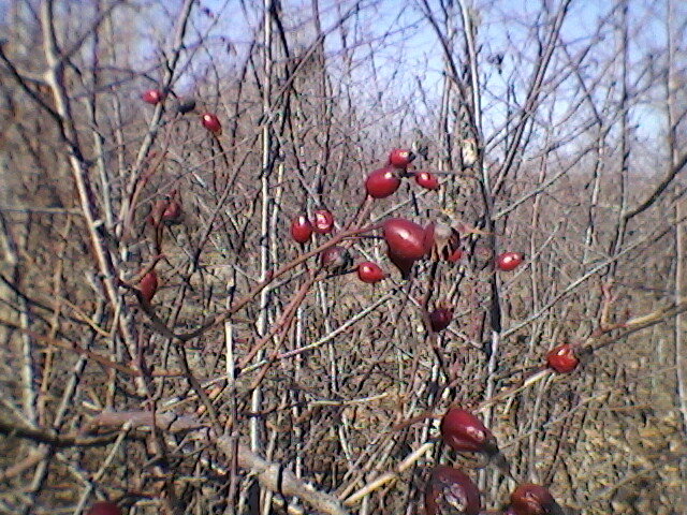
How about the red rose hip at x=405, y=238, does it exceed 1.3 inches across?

No

